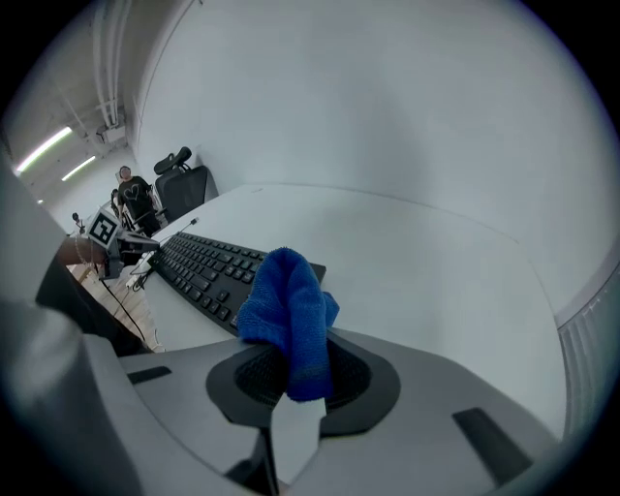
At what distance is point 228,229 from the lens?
14.14 inches

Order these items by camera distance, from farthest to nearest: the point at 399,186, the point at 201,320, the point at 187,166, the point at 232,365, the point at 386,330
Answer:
the point at 187,166 → the point at 399,186 → the point at 201,320 → the point at 386,330 → the point at 232,365

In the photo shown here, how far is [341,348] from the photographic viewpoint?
2.87 inches

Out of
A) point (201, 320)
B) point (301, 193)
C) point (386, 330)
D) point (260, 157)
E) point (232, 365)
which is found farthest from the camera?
point (260, 157)

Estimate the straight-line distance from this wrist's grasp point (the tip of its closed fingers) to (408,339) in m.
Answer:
0.127

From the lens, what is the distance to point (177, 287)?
0.201m

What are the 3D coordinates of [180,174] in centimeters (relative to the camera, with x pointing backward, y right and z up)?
(-84.9, -97.6, 62.3)

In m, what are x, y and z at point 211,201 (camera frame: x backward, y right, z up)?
(-0.594, -0.440, 0.247)

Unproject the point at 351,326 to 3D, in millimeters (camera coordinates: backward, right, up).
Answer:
(-152, 50, -81)

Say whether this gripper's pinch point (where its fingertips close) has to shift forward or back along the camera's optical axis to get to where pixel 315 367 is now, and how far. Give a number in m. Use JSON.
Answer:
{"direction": "back", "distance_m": 0.034}

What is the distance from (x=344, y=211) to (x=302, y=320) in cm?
32.0

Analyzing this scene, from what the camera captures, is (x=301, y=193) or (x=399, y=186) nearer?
(x=399, y=186)

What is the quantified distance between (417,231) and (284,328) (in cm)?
32.0

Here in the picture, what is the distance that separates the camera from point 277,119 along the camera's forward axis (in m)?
0.431

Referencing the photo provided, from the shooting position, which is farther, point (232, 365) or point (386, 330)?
point (386, 330)

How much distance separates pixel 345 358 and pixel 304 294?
46mm

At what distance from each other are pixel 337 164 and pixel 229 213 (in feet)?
1.292

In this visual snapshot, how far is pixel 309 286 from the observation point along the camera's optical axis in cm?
9.9

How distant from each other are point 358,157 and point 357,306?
433mm

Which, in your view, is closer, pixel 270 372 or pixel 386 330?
pixel 270 372

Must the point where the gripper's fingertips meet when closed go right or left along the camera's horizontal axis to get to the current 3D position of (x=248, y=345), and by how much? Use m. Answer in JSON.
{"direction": "left", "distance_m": 0.027}

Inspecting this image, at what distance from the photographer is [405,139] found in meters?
0.284

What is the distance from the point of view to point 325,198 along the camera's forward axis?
0.429 m

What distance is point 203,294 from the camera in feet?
0.607

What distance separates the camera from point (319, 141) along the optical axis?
41.9 cm

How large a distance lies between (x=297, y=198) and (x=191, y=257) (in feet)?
1.126

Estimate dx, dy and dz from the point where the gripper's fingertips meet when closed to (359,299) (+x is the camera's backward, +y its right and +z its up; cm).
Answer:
(-7.0, 7.5, -0.4)
